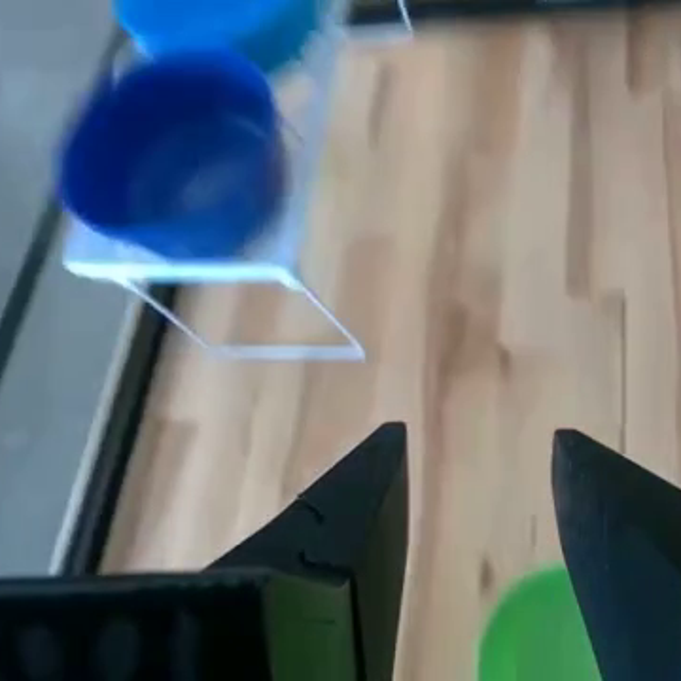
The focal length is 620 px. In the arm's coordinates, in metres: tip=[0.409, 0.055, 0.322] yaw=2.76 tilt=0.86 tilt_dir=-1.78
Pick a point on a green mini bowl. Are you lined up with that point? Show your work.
Green mini bowl: at (536, 640)
Where the gripper would land if it went straight down: (544, 604)
Offset right in the picture ≈ -0.007 m
Offset up in the picture ≈ -0.017 m
Picture right, in the arm's axes = (cos(yaw), sin(yaw)) = (cos(2.76), sin(2.76)) = (-0.928, 0.372)
Picture up, in the arm's axes = (-sin(yaw), cos(yaw)) = (-0.372, -0.928)
Move = offset right × picture right + offset up × picture up = -0.007 × (-0.928, 0.372) + (-0.017) × (-0.372, -0.928) = (0.013, 0.013) m
New position = tip + move = (0.409, 0.055) + (0.013, 0.013) = (0.422, 0.068) m
Distance to move = √(0.013² + 0.013²) = 0.018 m
Lined up (within 0.02 m)? 0.018 < 0.02, so yes
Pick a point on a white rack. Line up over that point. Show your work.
White rack: at (104, 258)
Where the gripper would land if it went straight down: (544, 604)
Offset right in the picture ≈ -0.220 m
Offset up in the picture ≈ 0.168 m
Picture right, in the arm's axes = (cos(yaw), sin(yaw)) = (cos(2.76), sin(2.76)) = (-0.928, 0.372)
Picture up, in the arm's axes = (-sin(yaw), cos(yaw)) = (-0.372, -0.928)
Move = offset right × picture right + offset up × picture up = -0.220 × (-0.928, 0.372) + 0.168 × (-0.372, -0.928) = (0.142, -0.238) m
New position = tip + move = (0.409, 0.055) + (0.142, -0.238) = (0.551, -0.183) m
Distance to move = √(0.142² + (-0.238)²) = 0.277 m
Lined up to begin with (within 0.02 m)? 0.277 ≥ 0.02, so no
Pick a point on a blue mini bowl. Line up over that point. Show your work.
Blue mini bowl: at (171, 163)
Where the gripper would land if it went straight down: (544, 604)
Offset right in the picture ≈ -0.187 m
Offset up in the picture ≈ 0.224 m
Picture right, in the arm's axes = (cos(yaw), sin(yaw)) = (cos(2.76), sin(2.76)) = (-0.928, 0.372)
Picture up, in the arm's axes = (-sin(yaw), cos(yaw)) = (-0.372, -0.928)
Move = offset right × picture right + offset up × picture up = -0.187 × (-0.928, 0.372) + 0.224 × (-0.372, -0.928) = (0.090, -0.277) m
New position = tip + move = (0.409, 0.055) + (0.090, -0.277) = (0.499, -0.222) m
Distance to move = √(0.090² + (-0.277)²) = 0.291 m
Lined up to begin with (within 0.02 m)? 0.291 ≥ 0.02, so no
